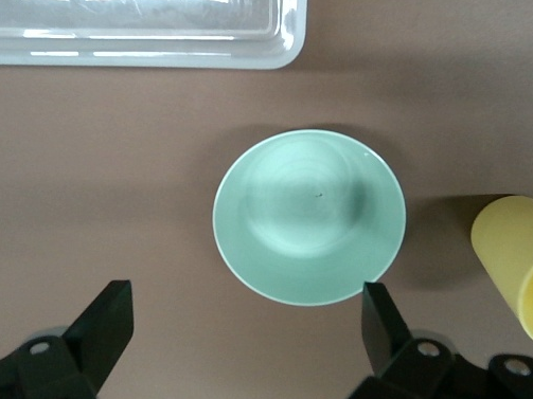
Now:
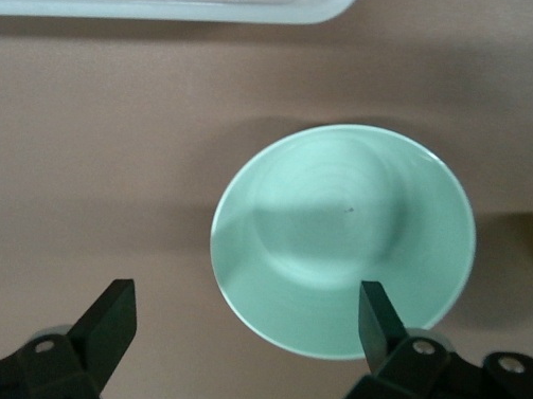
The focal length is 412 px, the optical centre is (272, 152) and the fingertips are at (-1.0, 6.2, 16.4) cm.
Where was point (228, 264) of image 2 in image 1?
[227, 238]
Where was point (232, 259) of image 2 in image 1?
[230, 235]
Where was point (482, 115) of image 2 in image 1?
[417, 121]
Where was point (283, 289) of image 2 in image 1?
[270, 257]
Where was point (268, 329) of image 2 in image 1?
[257, 284]
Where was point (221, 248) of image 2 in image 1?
[221, 226]
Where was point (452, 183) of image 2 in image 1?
[392, 178]
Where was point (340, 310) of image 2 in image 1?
[313, 272]
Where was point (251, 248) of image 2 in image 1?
[245, 227]
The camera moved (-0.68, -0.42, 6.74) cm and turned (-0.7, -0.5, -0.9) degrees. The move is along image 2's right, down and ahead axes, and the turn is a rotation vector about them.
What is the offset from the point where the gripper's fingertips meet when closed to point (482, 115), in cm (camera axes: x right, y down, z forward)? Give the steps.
Same point in image 1: (417, 121)
Lens distortion: small
Corrected for the turn = (417, 121) rotated by (0.7, 0.5, 0.9) degrees = (422, 118)
Disparity in x = 422 - 482 = -60 px
Pixels from centre = 422 - 272 = 150 px
Depth = (focal length * move right - pixels from centre * move ahead) / disparity = (412 * (-0.68) - 150 * 6.74) / (-60) = (-280.16 - 1011) / (-60) = -1291.16 / (-60) = 21.5 cm
Right of the camera = (x - centre x) * depth / focal length = (482 - 272) * 21.5 / 412 = 11.0 cm
Down from the camera = (y - centre y) * depth / focal length = (115 - 152) * 21.5 / 412 = -1.9 cm
From the fingertips = (right, down, depth) - fingertips = (11.0, -1.9, 21.5) - (-1.0, 6.2, 16.4) = (12.0, -8.1, 5.1) cm
Would closing now pinch that exact spot? no
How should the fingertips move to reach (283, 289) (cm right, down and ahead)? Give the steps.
Same point in image 1: (270, 257)
Lens distortion: small
Corrected for the turn = (270, 257) rotated by (0.7, 0.5, 0.9) degrees = (272, 252)
Disparity in y = 252 - 289 = -37 px
Pixels from centre = 252 - 152 = 100 px
Depth = (focal length * move down - pixels from centre * move ahead) / disparity = (412 * (-0.42) - 100 * 6.74) / (-37) = (-173.04 - 674) / (-37) = -847.04 / (-37) = 22.9 cm
Right of the camera = (x - centre x) * depth / focal length = (283 - 272) * 22.9 / 412 = 0.6 cm
Down from the camera = (y - centre y) * depth / focal length = (289 - 152) * 22.9 / 412 = 7.6 cm
From the fingertips = (right, down, depth) - fingertips = (0.6, 7.6, 22.9) - (-1.0, 6.2, 16.4) = (1.6, 1.4, 6.5) cm
Would closing now pinch that exact spot? no
